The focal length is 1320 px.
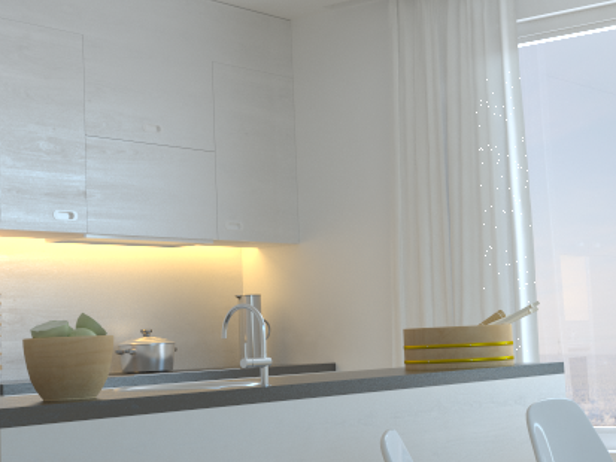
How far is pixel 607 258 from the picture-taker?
5.69 m

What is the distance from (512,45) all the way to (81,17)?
6.25ft

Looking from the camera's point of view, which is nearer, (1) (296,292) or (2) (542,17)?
(2) (542,17)

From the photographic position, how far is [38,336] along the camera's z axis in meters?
2.99

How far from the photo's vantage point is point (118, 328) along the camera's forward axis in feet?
20.3

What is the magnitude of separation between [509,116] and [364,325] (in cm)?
127

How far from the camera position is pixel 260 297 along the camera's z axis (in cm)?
662

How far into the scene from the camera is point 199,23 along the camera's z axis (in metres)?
6.22

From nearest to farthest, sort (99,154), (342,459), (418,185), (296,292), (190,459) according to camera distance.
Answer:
1. (190,459)
2. (342,459)
3. (99,154)
4. (418,185)
5. (296,292)

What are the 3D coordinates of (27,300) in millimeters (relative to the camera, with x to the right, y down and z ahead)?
(-1216, 300, 5796)

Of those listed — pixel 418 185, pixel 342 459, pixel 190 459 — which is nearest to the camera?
pixel 190 459

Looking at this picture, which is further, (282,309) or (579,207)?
(282,309)

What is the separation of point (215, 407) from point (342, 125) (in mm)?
3482

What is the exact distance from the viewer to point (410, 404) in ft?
12.6

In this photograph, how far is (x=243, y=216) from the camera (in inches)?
250

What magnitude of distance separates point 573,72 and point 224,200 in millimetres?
1728

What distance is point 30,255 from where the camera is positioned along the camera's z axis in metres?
5.83

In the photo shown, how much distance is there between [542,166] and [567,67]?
45 cm

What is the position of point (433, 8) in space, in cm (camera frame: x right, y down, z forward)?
(59, -105, 615)

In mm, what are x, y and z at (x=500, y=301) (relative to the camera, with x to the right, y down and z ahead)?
(848, 312, 5797)

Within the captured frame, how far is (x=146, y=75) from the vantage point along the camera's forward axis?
5.92 m

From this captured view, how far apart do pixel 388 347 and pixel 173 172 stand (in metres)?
1.32

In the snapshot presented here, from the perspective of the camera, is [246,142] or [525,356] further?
[246,142]
